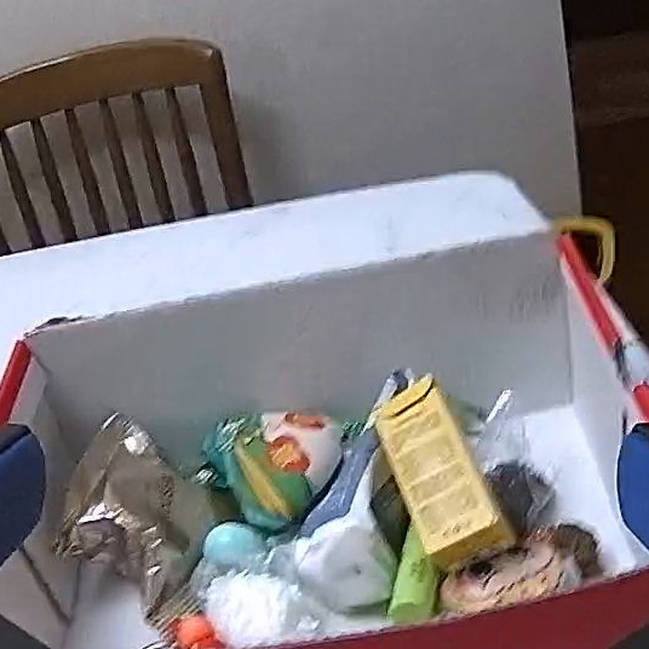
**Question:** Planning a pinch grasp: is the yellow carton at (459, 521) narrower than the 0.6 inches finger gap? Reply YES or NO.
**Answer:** NO

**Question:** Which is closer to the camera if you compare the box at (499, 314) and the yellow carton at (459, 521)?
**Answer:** yellow carton

